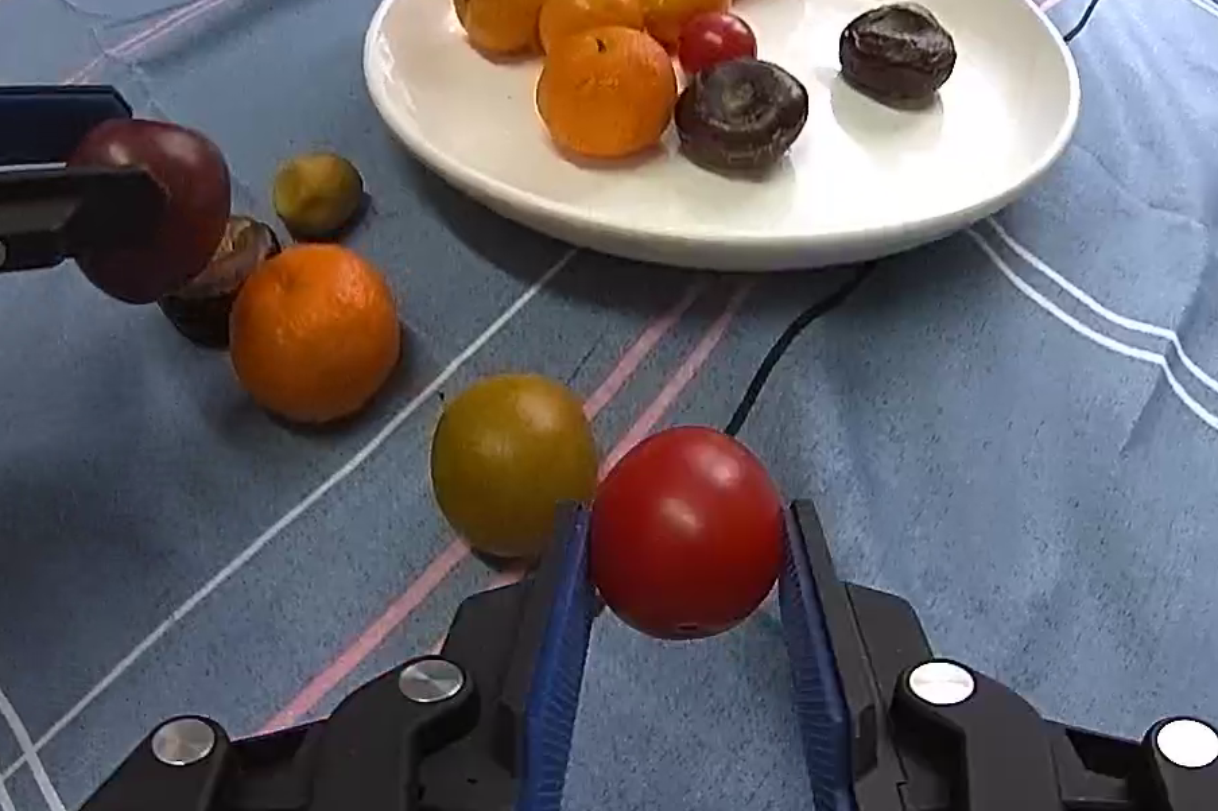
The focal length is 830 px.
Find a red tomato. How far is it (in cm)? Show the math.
Pixel: (686, 544)
Edge pixels: (686, 427), (686, 637)
Apparent size = 637 - 427 = 210 px
Real size ≈ 3.0 cm
Distance from the camera = focal length * real size / apparent size = 830 * 3.0 / 210 = 11.9 cm
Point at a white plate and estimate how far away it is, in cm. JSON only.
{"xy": [873, 181], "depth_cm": 26.0}
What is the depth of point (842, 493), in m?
0.187
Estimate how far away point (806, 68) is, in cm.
30.5
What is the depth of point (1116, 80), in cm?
33.7
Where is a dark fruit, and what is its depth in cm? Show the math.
Pixel: (739, 113)
Edge pixels: (675, 115), (806, 115)
Apparent size = 806 - 675 = 131 px
Real size ≈ 4.1 cm
Distance from the camera = focal length * real size / apparent size = 830 * 4.1 / 131 = 26.0 cm
